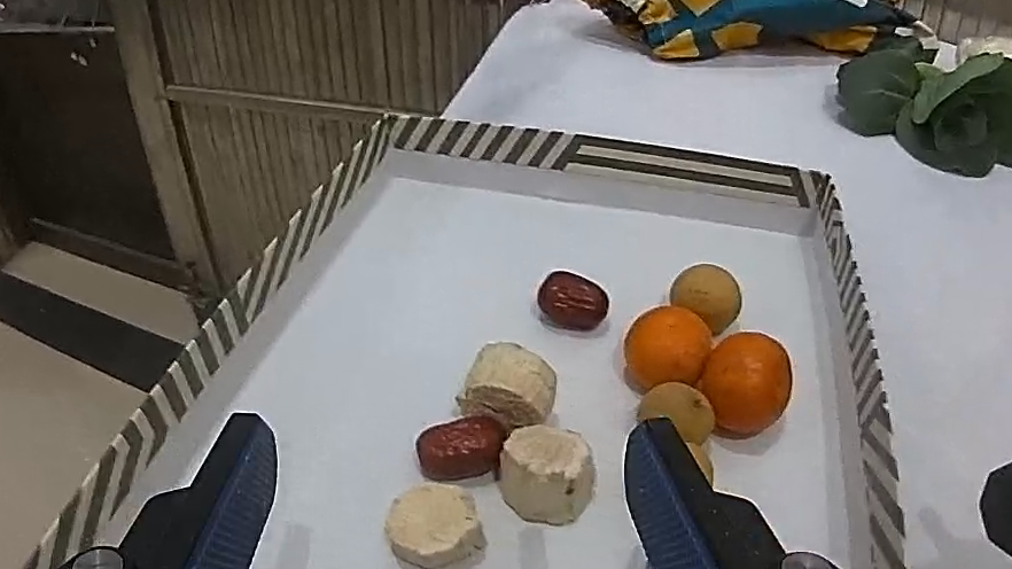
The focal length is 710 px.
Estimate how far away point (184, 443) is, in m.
0.218
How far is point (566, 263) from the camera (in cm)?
30.3
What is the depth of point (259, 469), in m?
0.110
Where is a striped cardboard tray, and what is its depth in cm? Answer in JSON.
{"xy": [453, 163], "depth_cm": 35.0}
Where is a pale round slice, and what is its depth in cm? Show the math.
Location: (434, 525)
Edges: (388, 540), (475, 511)
Apparent span = √((475 - 388)² + (540 - 511)²) = 92 px
Physical span ≈ 2.6 cm
Distance = focal length · physical span / apparent span = 710 · 2.6 / 92 = 20.1 cm
